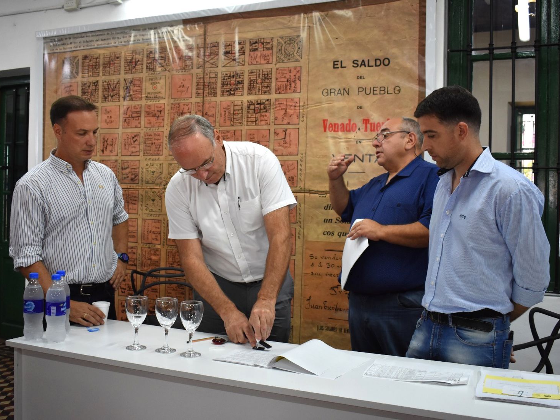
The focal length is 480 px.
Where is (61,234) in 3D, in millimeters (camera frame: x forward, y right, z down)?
(2376, -1081, 119)

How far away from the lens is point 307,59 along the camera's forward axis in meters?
3.06

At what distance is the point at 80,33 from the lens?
373 cm

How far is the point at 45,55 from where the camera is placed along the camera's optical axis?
387 cm

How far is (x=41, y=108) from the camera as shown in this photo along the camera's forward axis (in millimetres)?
3874

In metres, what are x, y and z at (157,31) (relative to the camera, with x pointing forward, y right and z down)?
(3.49, -0.89, -1.30)

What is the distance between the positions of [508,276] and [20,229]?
2.08 meters

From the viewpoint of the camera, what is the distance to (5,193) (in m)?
4.56

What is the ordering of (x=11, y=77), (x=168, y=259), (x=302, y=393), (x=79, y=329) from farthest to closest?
(x=11, y=77), (x=168, y=259), (x=79, y=329), (x=302, y=393)

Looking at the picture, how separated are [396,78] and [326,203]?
2.83 ft

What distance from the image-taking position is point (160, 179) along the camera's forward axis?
349 centimetres

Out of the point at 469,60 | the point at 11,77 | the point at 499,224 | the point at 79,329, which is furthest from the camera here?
the point at 11,77

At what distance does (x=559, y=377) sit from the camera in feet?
4.74

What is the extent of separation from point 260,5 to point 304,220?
4.72 feet

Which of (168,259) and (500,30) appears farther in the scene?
(168,259)

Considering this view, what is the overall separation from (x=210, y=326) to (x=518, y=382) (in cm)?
131

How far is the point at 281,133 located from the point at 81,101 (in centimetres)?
123

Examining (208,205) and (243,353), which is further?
(208,205)

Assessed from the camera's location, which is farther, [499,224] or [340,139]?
[340,139]

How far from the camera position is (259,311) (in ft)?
5.68

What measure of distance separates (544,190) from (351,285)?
52.5 inches

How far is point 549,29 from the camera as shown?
270 centimetres

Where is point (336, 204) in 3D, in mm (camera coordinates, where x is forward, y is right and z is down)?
(2550, 300, -28)
